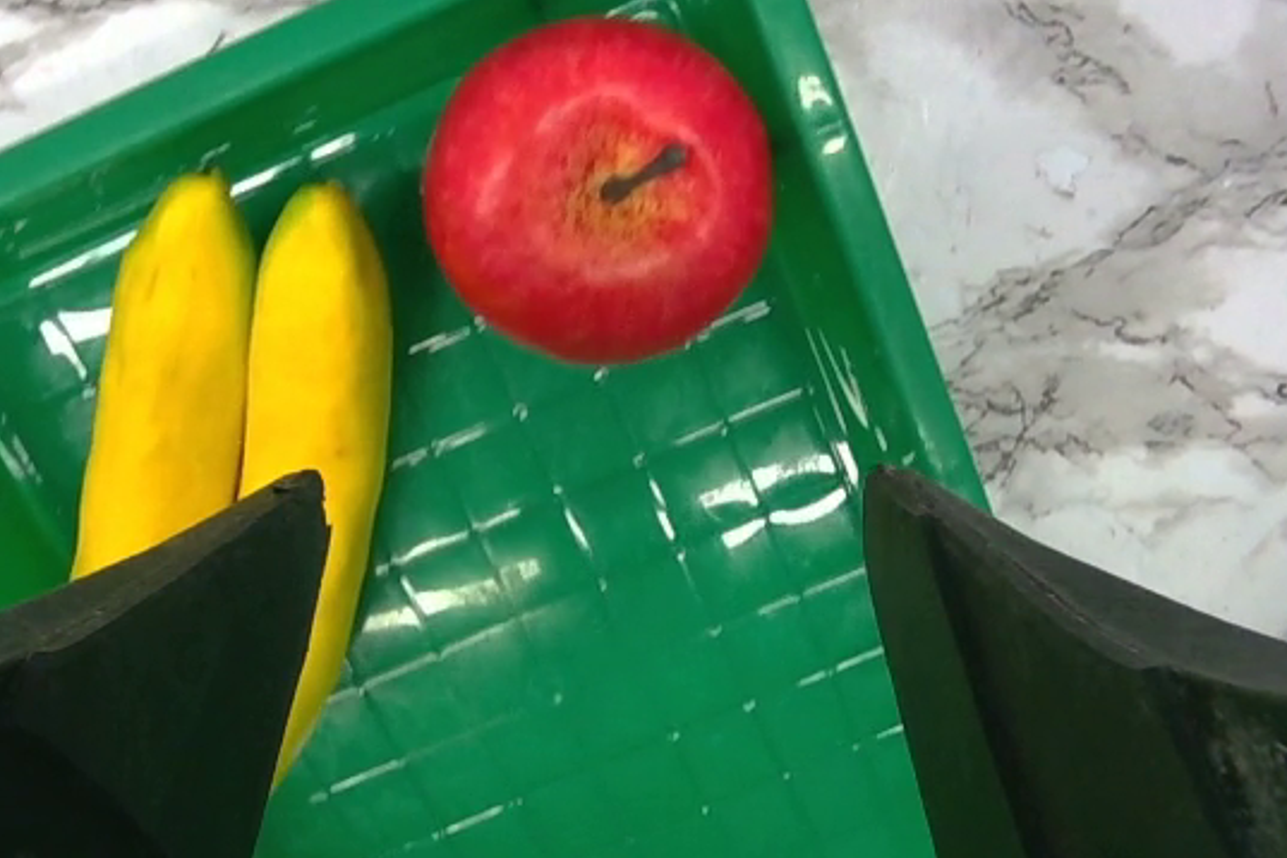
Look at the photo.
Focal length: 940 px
Q: Planning a pinch grasp on the apple: how wide is it?
A: 7.2 centimetres.
Q: What's the depth of the apple in this frame?
A: 18.6 centimetres.
